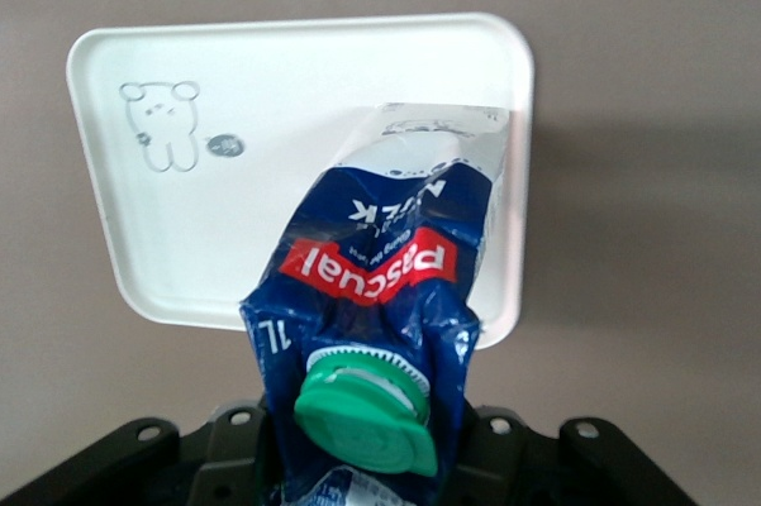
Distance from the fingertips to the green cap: 2.4 inches.
